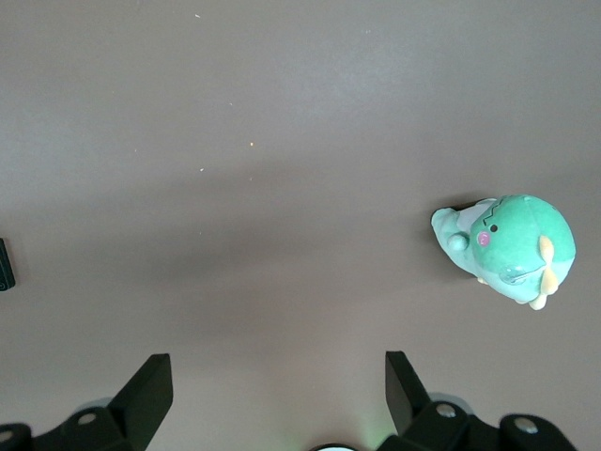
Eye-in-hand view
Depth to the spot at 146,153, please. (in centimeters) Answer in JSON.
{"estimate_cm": 52.5}
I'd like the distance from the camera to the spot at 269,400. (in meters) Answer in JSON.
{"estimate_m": 0.647}
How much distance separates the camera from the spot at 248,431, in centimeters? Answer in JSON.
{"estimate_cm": 66.7}
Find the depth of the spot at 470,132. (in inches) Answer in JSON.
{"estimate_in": 20.3}
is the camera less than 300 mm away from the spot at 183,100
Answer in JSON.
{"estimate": false}
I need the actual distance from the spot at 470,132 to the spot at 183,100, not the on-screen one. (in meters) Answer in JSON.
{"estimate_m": 0.408}
